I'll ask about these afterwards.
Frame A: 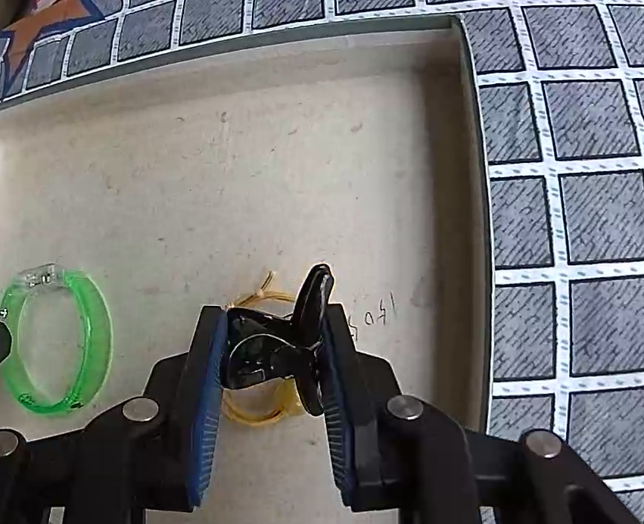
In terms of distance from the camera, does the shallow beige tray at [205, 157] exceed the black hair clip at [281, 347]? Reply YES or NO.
YES
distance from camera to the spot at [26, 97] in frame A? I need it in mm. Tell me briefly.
I'd estimate 206 millimeters.
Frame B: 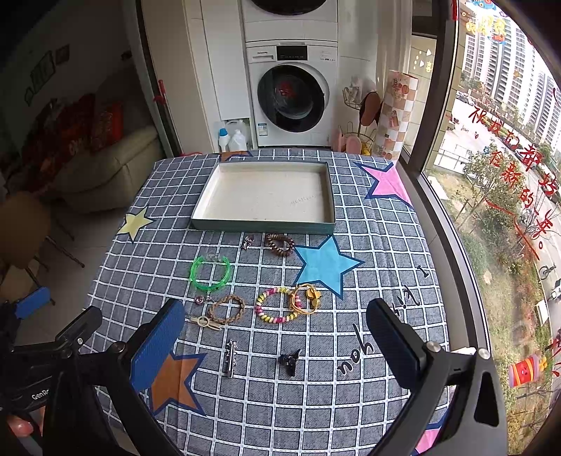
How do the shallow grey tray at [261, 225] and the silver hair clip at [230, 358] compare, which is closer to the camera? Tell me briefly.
Should be the silver hair clip.
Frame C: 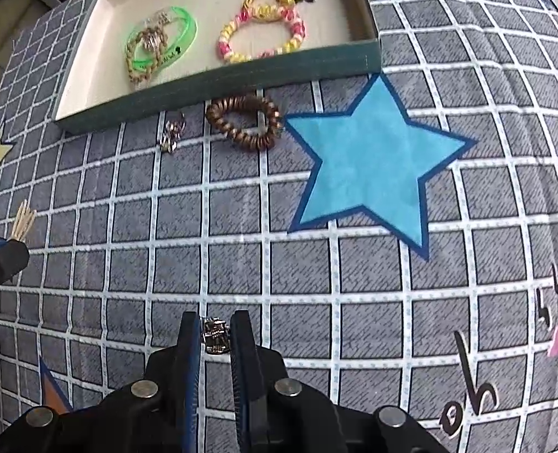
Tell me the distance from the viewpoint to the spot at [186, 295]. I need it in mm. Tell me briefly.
The depth is 224 millimeters.
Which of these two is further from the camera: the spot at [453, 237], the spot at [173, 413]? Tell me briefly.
That would be the spot at [453, 237].
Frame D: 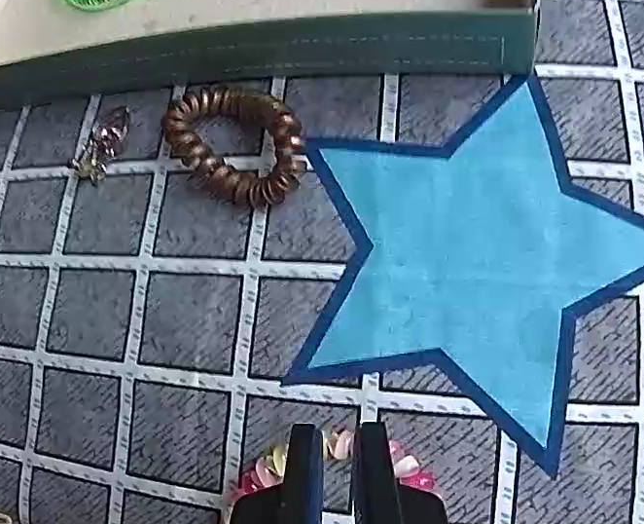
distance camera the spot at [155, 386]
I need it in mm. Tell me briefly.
Somewhere near 200 millimeters.
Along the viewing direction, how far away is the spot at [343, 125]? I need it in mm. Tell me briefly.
I'd say 212 millimeters.
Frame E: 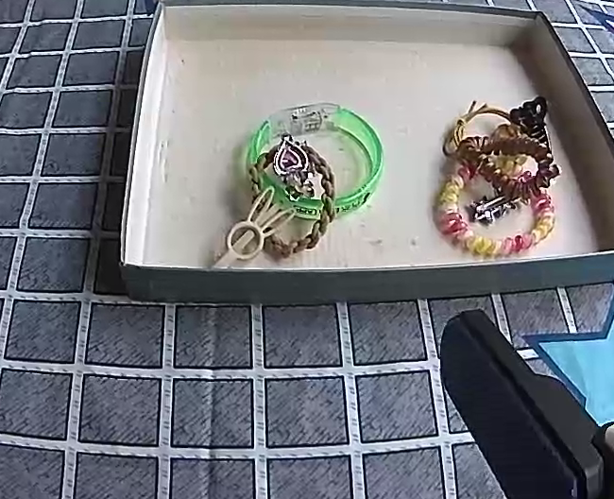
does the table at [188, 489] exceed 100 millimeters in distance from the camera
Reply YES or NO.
YES
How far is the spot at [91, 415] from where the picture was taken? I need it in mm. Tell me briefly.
256 millimeters or so.
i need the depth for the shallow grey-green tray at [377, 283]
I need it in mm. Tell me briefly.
About 285 millimeters.
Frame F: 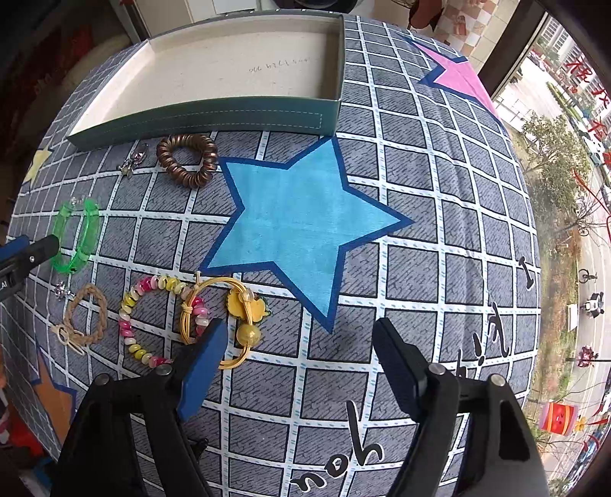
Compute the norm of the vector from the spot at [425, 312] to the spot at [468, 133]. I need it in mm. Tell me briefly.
Roughly 183 millimeters.
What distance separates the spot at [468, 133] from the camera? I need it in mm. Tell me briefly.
161 millimeters, roughly.
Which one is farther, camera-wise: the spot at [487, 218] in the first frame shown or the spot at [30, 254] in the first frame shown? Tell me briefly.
Probably the spot at [30, 254] in the first frame shown.
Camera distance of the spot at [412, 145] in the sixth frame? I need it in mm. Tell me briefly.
Roughly 155 millimeters from the viewpoint.
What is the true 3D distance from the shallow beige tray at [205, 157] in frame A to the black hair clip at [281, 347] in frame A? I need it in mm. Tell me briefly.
My estimate is 112 millimeters.
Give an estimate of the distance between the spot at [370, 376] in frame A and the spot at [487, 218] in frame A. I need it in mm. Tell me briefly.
The distance is about 66 millimeters.
